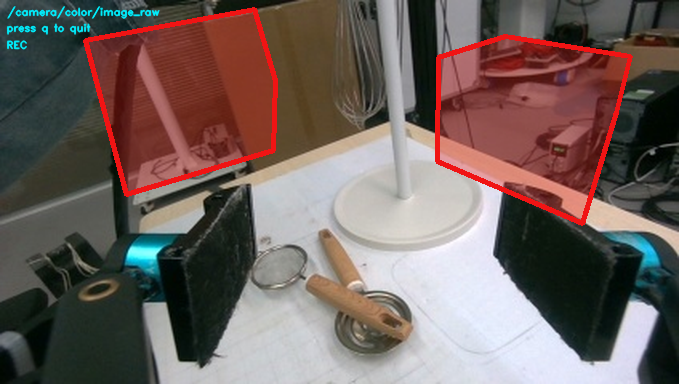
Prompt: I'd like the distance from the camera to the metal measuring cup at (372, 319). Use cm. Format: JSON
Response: {"result_cm": 31.3}

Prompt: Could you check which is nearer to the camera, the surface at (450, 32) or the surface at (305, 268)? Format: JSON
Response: {"result": "surface at (305, 268)"}

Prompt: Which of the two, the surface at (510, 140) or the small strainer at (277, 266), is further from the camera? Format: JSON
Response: {"result": "surface at (510, 140)"}

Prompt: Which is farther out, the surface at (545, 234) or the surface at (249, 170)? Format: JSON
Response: {"result": "surface at (249, 170)"}

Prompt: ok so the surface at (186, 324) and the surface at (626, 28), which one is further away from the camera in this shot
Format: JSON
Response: {"result": "surface at (626, 28)"}

